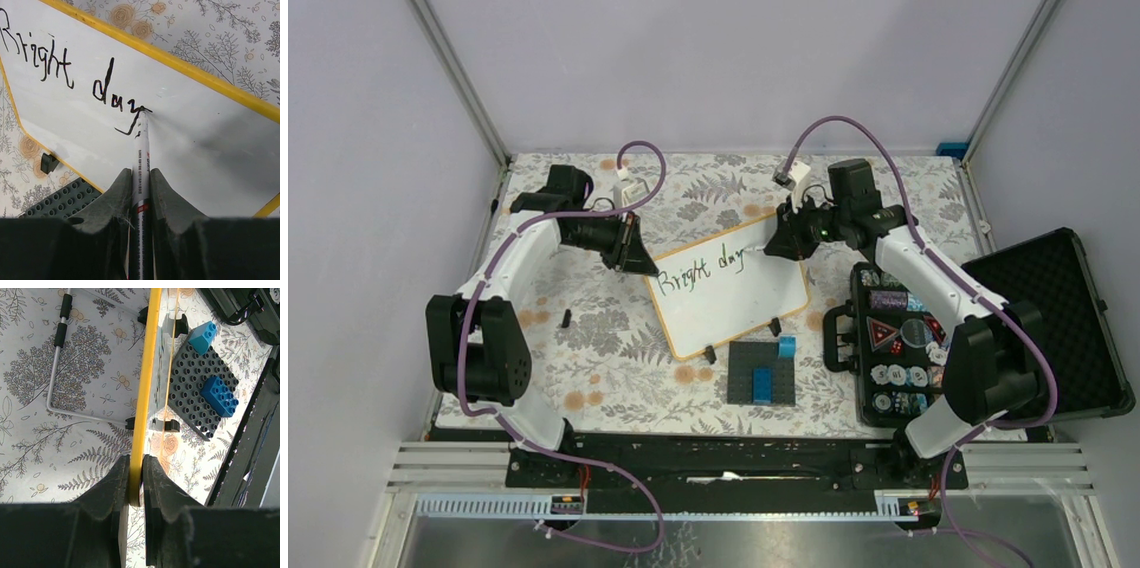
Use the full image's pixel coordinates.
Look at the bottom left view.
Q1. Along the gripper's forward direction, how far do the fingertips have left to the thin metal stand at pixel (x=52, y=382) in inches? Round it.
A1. 5 inches

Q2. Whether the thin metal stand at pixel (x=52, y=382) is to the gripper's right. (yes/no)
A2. no

